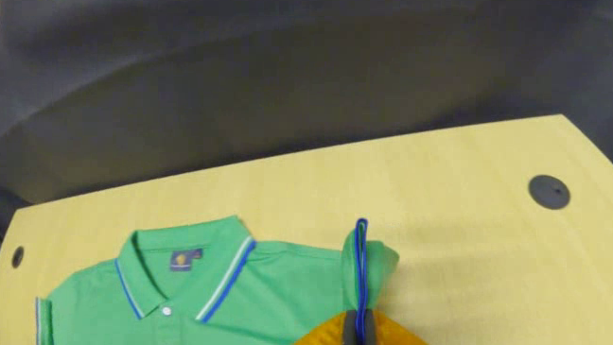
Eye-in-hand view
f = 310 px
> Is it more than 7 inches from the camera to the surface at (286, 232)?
yes
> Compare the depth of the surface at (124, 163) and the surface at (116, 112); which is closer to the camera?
surface at (116, 112)
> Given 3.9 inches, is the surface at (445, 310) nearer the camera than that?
no
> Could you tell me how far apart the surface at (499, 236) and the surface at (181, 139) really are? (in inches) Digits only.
15.6
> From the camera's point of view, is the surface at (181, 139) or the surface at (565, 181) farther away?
surface at (181, 139)
